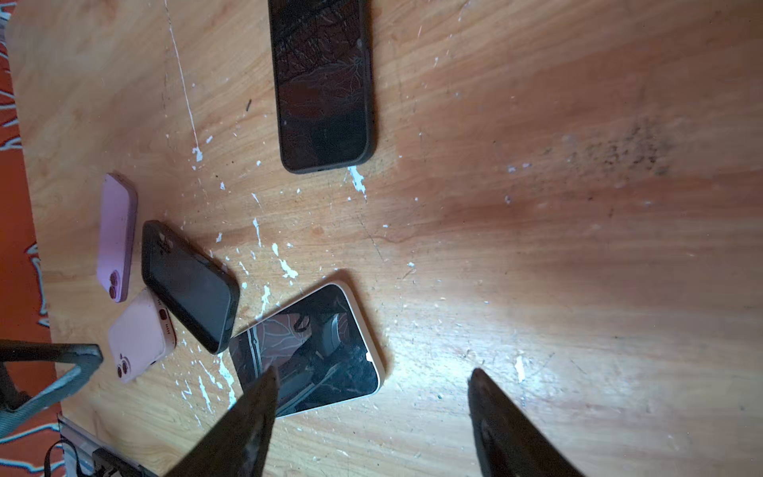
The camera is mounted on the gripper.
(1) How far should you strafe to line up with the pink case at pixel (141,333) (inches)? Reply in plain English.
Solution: Laterally, the pink case at pixel (141,333) lies away from the gripper tips by 10.5 in left.
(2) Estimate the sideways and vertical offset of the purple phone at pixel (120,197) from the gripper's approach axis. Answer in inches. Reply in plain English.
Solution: Aligning the claw with the purple phone at pixel (120,197) in the tool frame takes 11.7 in left and 0.9 in down.
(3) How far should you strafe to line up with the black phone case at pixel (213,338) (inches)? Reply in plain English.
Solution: Laterally, the black phone case at pixel (213,338) lies away from the gripper tips by 6.0 in left.
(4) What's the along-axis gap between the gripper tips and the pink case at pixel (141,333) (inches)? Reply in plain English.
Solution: In the gripper's forward direction, the gap from the tips to the pink case at pixel (141,333) measures 6.7 in.
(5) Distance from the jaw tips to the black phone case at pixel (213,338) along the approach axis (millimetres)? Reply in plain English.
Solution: In the gripper's forward direction, the gap from the tips to the black phone case at pixel (213,338) measures 126 mm.
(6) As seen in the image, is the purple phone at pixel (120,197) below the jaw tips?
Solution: No.
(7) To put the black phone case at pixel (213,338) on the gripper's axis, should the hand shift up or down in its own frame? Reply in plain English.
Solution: For pointing at the black phone case at pixel (213,338), the required vertical shift in the end effector's frame is down.
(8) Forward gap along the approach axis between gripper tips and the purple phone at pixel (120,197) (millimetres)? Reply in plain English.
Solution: Counting only the direction the gripper points, the purple phone at pixel (120,197) is ahead of the jaw tips by 243 mm.
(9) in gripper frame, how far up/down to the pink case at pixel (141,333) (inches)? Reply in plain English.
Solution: In the gripper's own frame, the vertical correction needed to align with the pink case at pixel (141,333) is 6.0 in down.
